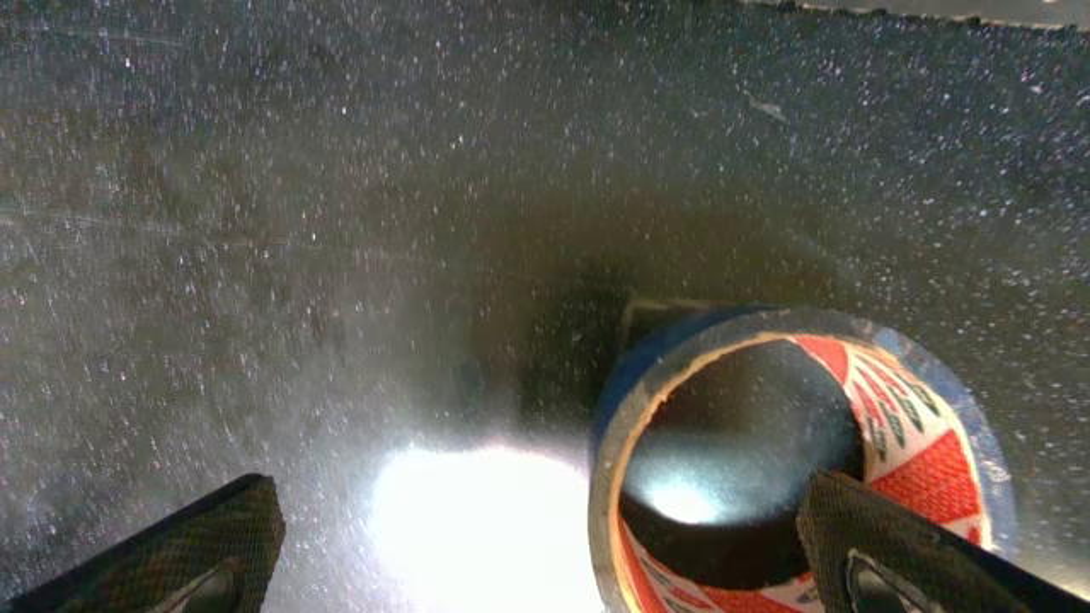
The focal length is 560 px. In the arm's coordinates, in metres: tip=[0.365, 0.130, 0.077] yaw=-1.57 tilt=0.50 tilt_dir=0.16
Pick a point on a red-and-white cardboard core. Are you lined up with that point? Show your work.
Red-and-white cardboard core: pixel (634, 397)
Spot straight below the gripper: (565, 414)
Gap right in the picture ≈ 0.017 m
Gap up in the picture ≈ 0.013 m
Picture right, in the arm's axes = (cos(yaw), sin(yaw)) = (cos(-1.57), sin(-1.57)) = (0.001, -1.000)
Picture up, in the arm's axes = (-sin(yaw), cos(yaw)) = (1.000, 0.001)
Move = gap right × picture right + gap up × picture up = 0.017 × (0.001, -1.000) + 0.013 × (1.000, 0.001) = (0.013, -0.017) m
New position = tip + move = (0.365, 0.130) + (0.013, -0.017) = (0.378, 0.113) m
Distance to move = √(0.013² + (-0.017)²) = 0.021 m
Lined up (within 0.02 m)? 0.021 ≥ 0.02, so no
